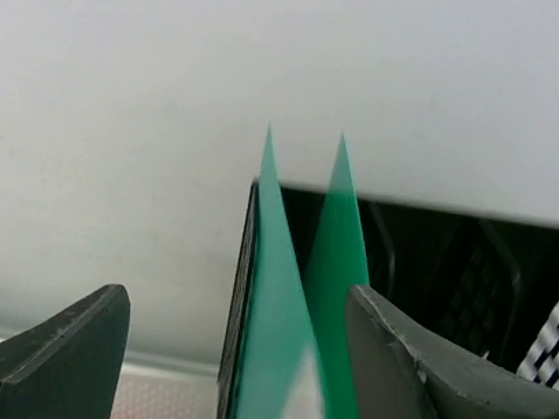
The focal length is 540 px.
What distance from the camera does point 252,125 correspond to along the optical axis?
1.588 feet

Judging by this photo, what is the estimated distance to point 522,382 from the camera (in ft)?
0.27

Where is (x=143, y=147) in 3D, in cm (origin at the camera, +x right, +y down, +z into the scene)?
(-12.7, -5.8, 49.8)

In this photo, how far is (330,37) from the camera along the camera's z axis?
44.9 cm

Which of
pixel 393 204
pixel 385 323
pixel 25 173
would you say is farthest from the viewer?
pixel 25 173

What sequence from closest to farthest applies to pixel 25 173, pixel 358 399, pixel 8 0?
pixel 358 399
pixel 8 0
pixel 25 173

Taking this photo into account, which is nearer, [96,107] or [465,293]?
[465,293]

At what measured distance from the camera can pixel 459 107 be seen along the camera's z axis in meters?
0.47

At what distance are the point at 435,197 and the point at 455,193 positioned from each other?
0.02m

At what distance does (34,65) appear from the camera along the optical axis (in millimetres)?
468

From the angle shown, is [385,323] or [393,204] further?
[393,204]

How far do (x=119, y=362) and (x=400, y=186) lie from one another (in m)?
0.40

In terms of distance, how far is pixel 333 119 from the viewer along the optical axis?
0.48 metres

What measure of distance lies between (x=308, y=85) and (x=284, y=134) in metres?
0.05

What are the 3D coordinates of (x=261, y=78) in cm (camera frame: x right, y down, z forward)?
(-1.6, -11.2, 46.5)

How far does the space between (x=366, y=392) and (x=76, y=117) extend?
0.44m

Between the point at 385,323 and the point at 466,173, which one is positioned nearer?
the point at 385,323

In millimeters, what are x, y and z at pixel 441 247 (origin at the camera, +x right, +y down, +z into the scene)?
(122, 29, 408)

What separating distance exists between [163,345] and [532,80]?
0.46 meters

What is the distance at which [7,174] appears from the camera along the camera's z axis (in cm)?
51.7

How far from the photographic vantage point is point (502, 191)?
0.50m

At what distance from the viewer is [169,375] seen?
43.3 cm

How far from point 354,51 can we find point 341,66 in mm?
15
